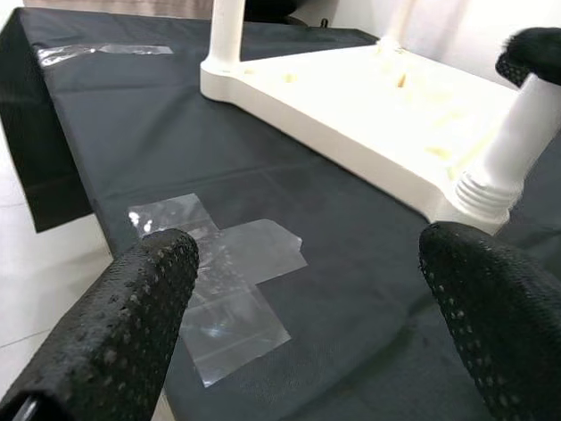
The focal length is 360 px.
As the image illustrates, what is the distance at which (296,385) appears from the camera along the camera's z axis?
179mm

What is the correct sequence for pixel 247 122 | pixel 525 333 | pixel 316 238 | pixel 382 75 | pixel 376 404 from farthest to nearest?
1. pixel 382 75
2. pixel 247 122
3. pixel 316 238
4. pixel 376 404
5. pixel 525 333

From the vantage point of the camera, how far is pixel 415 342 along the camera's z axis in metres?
0.212

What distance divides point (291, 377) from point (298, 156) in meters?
0.230

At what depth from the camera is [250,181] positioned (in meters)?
0.314

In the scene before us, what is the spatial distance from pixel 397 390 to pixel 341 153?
0.755 ft

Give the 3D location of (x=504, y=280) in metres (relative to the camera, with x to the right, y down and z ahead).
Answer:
(0.044, 0.014, 0.070)

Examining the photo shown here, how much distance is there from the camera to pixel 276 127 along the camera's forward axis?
15.83 inches

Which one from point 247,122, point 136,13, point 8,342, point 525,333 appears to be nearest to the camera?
point 525,333

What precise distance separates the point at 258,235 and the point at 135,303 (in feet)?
0.641

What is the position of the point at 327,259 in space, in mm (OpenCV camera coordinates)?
(33, 34, 255)

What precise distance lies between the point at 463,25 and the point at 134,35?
67.1cm

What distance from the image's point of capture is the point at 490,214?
28.0cm

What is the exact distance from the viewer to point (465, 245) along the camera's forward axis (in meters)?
0.083

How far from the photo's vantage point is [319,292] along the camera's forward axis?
23.0 cm

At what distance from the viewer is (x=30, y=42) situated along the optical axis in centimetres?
47.7

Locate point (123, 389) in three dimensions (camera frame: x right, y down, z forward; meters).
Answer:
(-0.027, 0.030, 0.062)

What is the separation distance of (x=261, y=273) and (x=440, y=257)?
0.509 ft

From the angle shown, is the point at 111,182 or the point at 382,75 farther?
the point at 382,75

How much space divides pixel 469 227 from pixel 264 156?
0.276 meters

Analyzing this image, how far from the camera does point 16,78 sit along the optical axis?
60.1 cm

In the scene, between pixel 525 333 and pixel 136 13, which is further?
pixel 136 13

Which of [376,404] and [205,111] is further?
[205,111]
